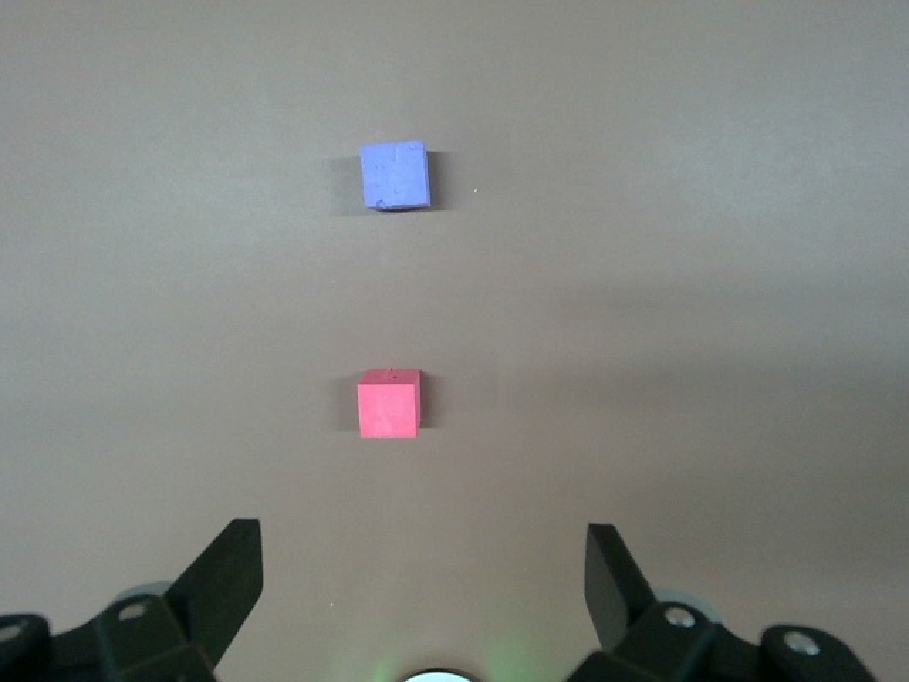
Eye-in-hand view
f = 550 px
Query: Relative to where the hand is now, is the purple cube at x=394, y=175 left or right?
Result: left
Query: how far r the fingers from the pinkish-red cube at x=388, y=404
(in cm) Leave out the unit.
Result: 41.6
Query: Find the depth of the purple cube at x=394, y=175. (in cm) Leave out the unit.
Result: 52.9
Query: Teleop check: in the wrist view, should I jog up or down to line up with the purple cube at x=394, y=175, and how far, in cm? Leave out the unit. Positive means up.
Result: +19.5
